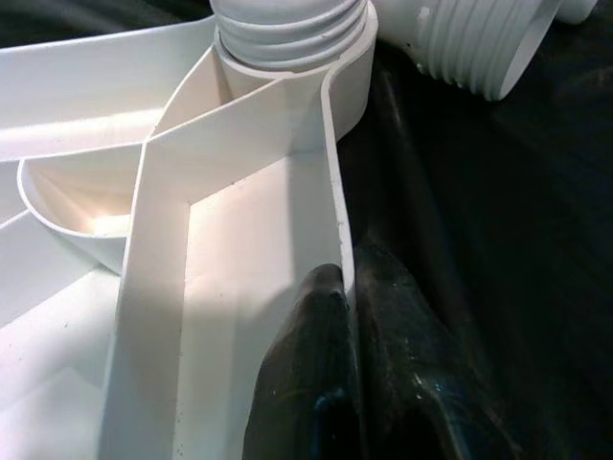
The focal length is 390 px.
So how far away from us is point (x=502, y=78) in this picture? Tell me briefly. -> Measured from the camera, point (x=502, y=78) is 15.5 cm away.
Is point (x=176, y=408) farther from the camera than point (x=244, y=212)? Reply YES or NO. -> NO
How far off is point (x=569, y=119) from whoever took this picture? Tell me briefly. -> The z-distance from the camera to point (x=569, y=119) is 17.0 cm.
